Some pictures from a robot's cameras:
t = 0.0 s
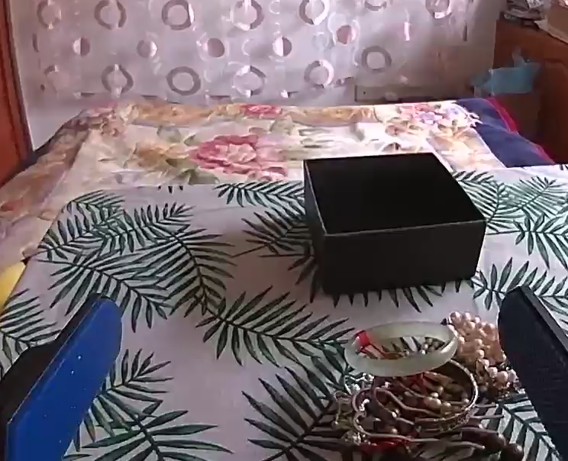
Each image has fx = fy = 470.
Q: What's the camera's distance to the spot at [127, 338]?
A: It's 12.7 inches away.
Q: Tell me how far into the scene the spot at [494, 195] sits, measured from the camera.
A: Approximately 18.7 inches.
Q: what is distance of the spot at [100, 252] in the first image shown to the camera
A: Its depth is about 16.2 inches.
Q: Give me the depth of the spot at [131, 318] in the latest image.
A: The depth is 13.5 inches.
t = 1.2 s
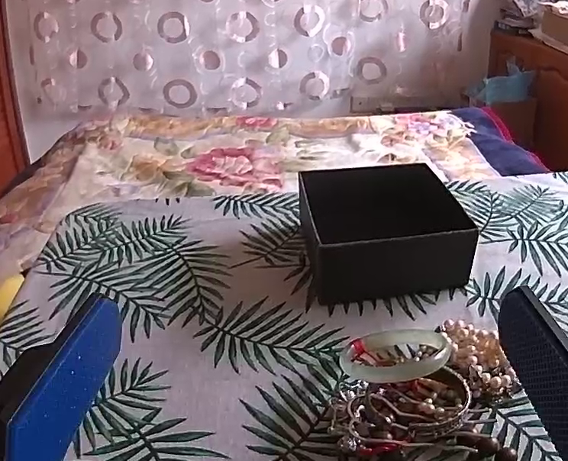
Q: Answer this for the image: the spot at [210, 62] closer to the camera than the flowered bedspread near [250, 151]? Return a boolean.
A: False
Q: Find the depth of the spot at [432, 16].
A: Estimated at 79.8 inches.
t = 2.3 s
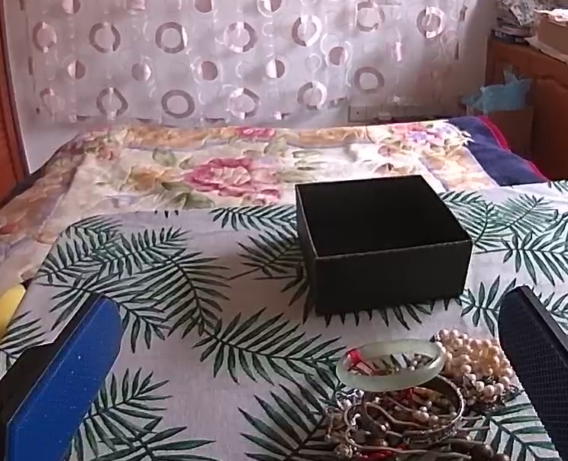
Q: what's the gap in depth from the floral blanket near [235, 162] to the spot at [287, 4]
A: 24.2 inches.
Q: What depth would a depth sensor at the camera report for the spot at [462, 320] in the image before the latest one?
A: It's 13.3 inches away.
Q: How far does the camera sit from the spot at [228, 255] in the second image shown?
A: It's about 16.9 inches away.
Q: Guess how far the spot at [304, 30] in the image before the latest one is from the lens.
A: 81.0 inches or so.
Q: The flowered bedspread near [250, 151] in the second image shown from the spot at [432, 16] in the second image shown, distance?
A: approx 51.9 inches
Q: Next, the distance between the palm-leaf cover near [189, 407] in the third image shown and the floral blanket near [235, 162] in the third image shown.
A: Close to 44.5 inches.
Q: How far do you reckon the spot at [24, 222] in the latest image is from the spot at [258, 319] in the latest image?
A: Approximately 31.9 inches.
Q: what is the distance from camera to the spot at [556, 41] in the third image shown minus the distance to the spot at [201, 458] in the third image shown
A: 53.6 inches farther.
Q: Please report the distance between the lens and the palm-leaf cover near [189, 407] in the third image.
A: Approximately 11.6 inches.
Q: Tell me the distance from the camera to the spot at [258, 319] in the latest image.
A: 14.6 inches from the camera.
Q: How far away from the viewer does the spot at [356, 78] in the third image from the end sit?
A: I'd estimate 86.7 inches.
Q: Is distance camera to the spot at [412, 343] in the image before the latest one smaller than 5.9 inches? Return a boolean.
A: False
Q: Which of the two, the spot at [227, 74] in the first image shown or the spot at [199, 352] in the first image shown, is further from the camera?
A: The spot at [227, 74] in the first image shown is farther.
